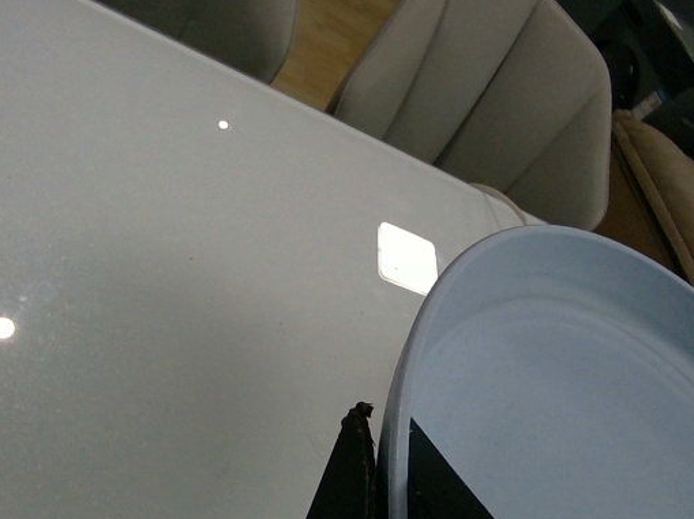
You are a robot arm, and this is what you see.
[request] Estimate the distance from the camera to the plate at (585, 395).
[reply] Roughly 16.0 cm.
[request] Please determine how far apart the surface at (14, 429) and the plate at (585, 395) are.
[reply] Roughly 28.6 cm.
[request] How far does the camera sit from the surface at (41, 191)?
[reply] Roughly 38.4 cm.
